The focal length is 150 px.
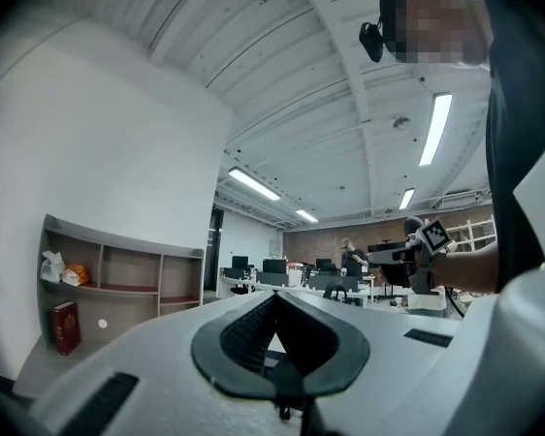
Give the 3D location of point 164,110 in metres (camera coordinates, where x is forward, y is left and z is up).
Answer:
(0.798, 0.811, 0.803)

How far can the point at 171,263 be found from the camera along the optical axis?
803mm

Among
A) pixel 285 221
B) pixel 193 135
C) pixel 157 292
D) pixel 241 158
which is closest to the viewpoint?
pixel 157 292

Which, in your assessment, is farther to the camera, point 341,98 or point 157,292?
point 341,98

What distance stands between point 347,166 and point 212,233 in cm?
369.0

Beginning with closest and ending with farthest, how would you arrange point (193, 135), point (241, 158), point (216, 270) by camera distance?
point (193, 135)
point (241, 158)
point (216, 270)

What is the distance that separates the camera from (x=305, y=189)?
333.1 centimetres

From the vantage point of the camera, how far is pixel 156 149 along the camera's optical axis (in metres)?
0.772

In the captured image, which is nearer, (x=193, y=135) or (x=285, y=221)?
(x=193, y=135)

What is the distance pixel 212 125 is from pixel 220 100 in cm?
41.9

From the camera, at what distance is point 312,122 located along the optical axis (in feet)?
5.331

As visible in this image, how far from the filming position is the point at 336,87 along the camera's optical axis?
3.771ft

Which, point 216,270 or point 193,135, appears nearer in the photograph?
point 193,135

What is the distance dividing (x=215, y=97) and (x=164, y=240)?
58.36 inches

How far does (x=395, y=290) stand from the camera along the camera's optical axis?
134.82 inches

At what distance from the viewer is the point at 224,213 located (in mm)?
4298

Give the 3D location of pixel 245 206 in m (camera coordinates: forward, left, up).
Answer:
(4.478, 0.828, 0.347)

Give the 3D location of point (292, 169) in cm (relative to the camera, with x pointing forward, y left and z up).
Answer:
(261.4, -36.7, 91.0)

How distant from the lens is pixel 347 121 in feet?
5.033

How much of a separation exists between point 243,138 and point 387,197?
3.868m

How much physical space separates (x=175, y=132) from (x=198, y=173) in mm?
372

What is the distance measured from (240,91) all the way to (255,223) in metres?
4.316

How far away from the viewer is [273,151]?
2.187 metres
